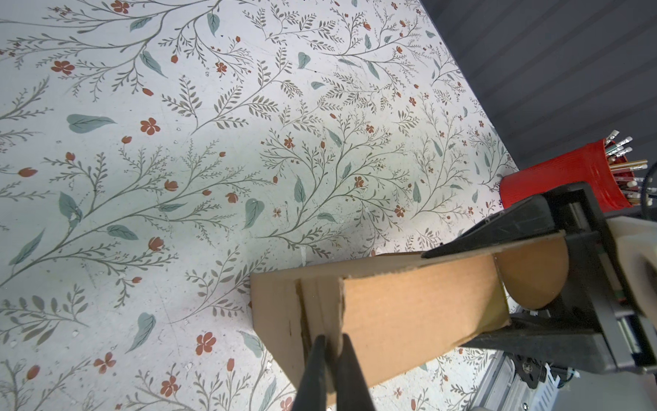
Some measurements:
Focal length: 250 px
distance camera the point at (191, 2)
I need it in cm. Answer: It's roughly 30.7 centimeters from the lens.
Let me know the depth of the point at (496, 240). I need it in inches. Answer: Its depth is about 6.3 inches.
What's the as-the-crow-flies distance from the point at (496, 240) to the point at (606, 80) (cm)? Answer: I'd say 56.0 centimeters.
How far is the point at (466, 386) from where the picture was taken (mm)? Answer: Maybe 332 millimeters.
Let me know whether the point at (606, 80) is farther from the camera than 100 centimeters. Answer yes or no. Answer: No
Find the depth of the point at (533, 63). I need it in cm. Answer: Somewhere near 52.3 centimeters.
